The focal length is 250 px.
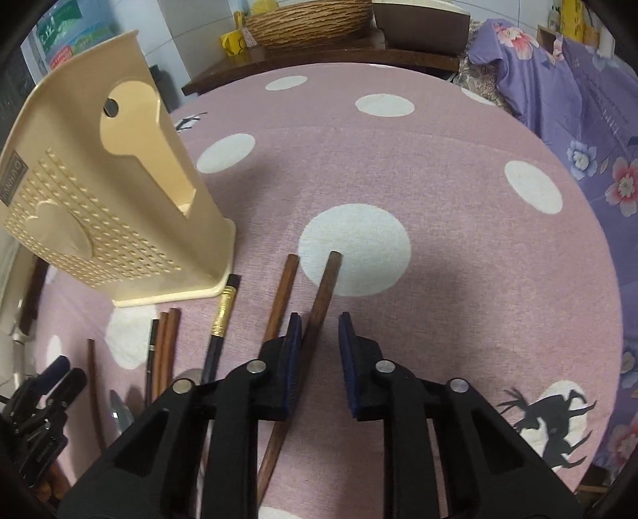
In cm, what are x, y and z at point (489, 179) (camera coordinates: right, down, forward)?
(14.4, -6.6, 16.3)

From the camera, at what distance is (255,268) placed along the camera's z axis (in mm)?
155

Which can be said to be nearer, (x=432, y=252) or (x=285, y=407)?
(x=285, y=407)

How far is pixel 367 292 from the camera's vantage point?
136 mm

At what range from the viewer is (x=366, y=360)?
8.4 cm

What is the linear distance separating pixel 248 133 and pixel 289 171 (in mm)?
104

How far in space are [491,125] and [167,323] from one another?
369 millimetres

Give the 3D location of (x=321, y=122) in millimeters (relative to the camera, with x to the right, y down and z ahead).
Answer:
(2, -145, 234)

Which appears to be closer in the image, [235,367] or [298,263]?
[235,367]

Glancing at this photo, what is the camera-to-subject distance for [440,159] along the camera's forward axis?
18.1cm

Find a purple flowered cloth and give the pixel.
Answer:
[589,119]

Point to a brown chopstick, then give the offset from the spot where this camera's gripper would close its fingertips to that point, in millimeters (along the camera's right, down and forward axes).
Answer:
(319, 303), offset (-1, -11, 7)

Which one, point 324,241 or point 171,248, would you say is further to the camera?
point 324,241

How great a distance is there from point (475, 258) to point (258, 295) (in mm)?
138

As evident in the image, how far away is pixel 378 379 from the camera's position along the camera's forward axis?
73 millimetres

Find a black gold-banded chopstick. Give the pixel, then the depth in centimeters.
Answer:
[221, 319], 13.6 centimeters

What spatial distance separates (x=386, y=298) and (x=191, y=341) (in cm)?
12.3

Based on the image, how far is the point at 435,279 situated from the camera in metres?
0.132

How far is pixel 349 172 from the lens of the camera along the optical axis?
0.186 meters

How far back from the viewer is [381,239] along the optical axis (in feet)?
0.496
